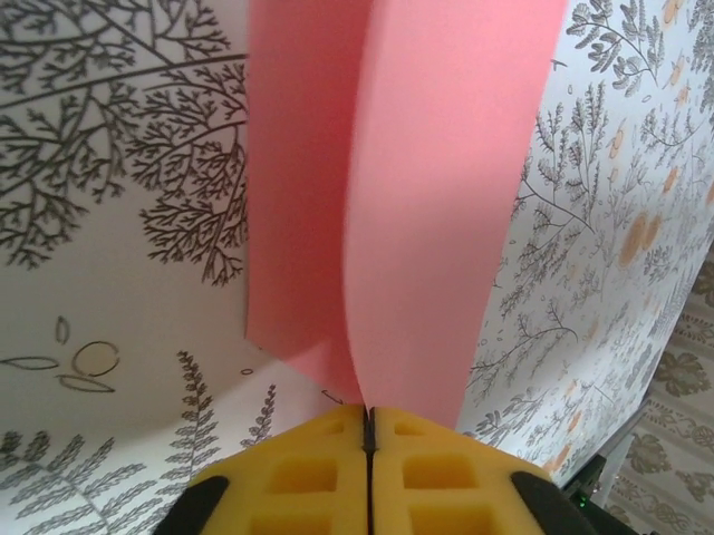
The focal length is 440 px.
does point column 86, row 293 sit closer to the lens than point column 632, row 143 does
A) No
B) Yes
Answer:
B
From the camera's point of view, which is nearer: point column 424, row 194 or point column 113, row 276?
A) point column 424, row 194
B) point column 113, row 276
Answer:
B
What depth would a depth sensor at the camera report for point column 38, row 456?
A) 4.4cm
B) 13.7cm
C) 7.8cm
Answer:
C
